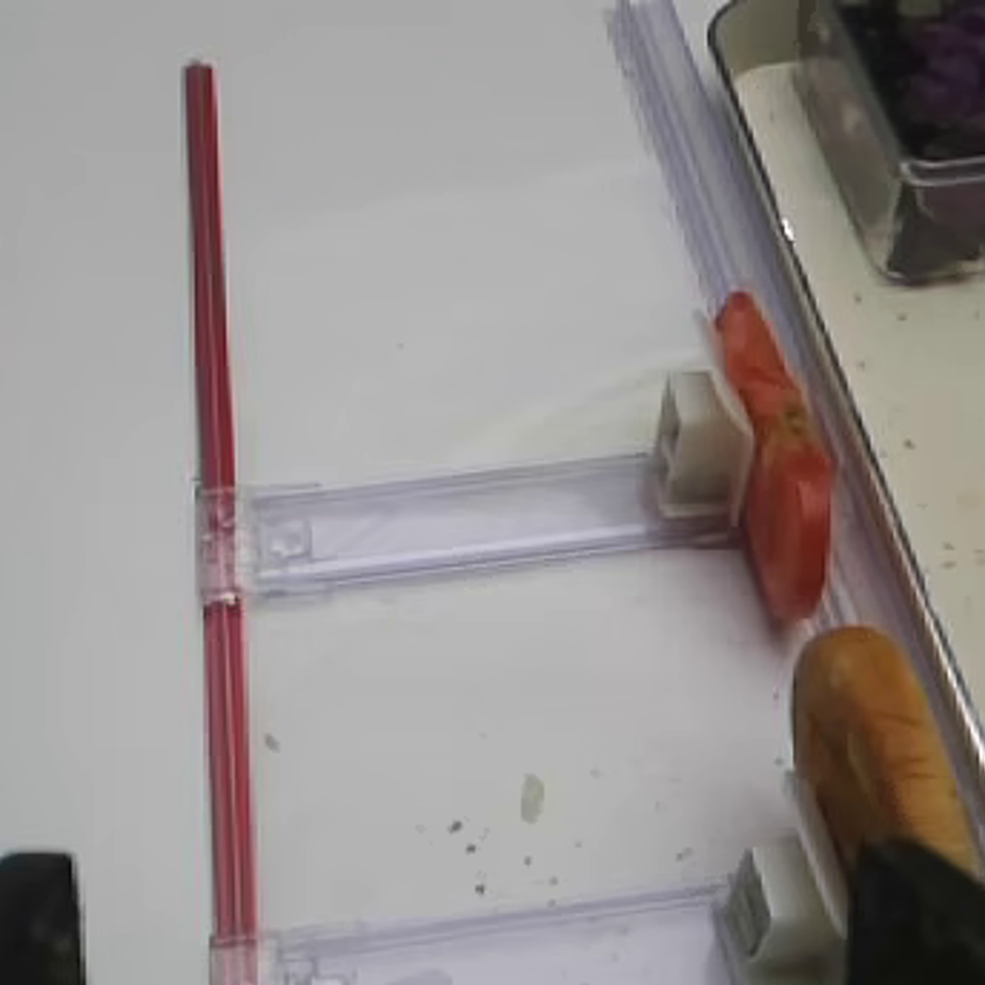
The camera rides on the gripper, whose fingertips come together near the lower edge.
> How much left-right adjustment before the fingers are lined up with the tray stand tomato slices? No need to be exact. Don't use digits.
Right by eight centimetres.
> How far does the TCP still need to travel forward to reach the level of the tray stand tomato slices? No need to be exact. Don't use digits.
Twenty-four centimetres.
